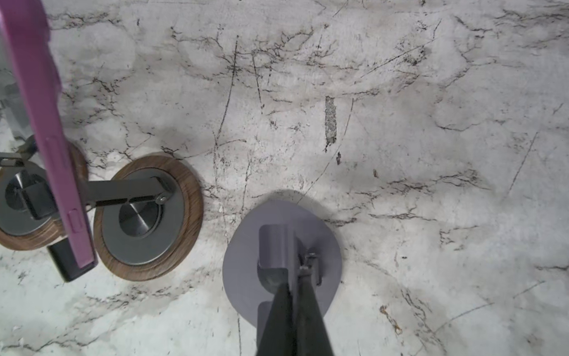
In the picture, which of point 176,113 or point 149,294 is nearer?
point 149,294

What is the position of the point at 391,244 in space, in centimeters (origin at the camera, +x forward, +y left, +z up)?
(20.8, -7.8, -4.4)

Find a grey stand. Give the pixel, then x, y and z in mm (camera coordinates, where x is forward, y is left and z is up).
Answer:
[241, 268], at (221, 32, -62)

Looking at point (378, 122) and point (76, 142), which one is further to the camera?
point (76, 142)

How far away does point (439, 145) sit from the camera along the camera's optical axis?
0.213 m

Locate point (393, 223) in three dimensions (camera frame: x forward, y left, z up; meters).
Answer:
(0.210, -0.081, -0.030)

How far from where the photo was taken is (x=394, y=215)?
0.692ft

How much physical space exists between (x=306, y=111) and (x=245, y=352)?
0.176 metres

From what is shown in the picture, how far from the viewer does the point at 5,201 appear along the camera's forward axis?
0.835 ft

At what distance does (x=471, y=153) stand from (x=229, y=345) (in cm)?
22.3

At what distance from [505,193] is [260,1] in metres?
0.263

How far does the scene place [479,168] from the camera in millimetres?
206

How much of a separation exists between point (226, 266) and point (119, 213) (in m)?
0.096

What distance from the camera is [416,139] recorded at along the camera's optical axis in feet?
0.710

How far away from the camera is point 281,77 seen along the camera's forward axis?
24.4 centimetres

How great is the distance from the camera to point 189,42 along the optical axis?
10.48 inches

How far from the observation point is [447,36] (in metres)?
0.225

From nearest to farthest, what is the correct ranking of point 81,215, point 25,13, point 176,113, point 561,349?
1. point 25,13
2. point 81,215
3. point 561,349
4. point 176,113
